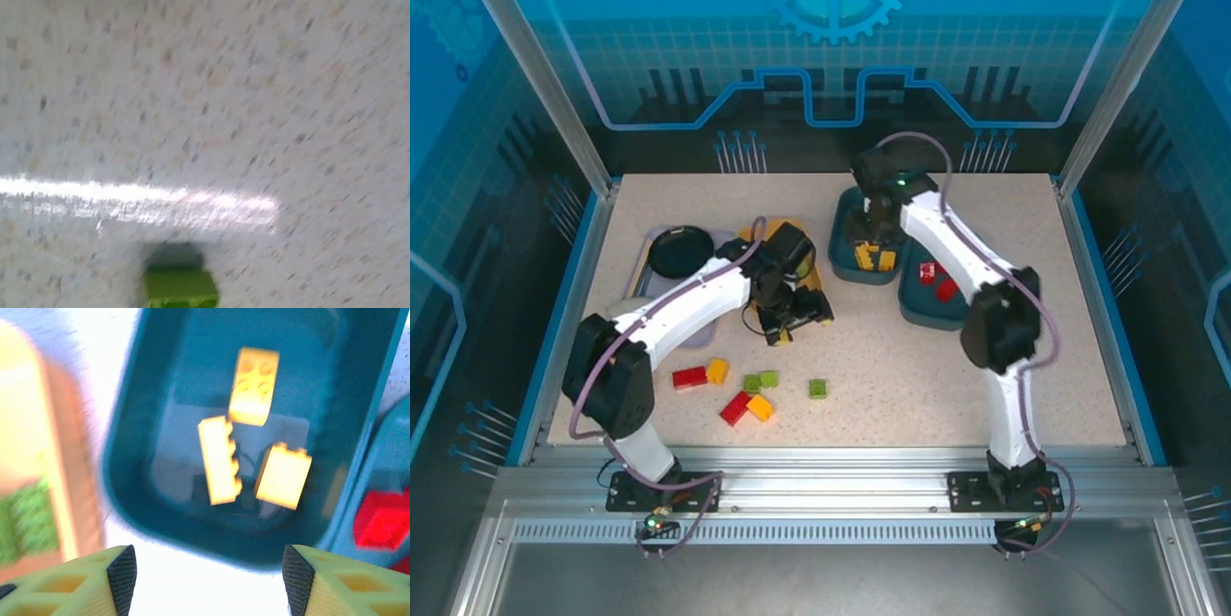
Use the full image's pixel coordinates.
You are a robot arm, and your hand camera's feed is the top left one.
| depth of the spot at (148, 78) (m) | 0.181 |
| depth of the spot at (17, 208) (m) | 0.189 |
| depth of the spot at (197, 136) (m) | 0.195 |
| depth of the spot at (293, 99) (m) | 0.198 |
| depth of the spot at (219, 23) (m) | 0.178 |
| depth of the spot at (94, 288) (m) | 0.212 |
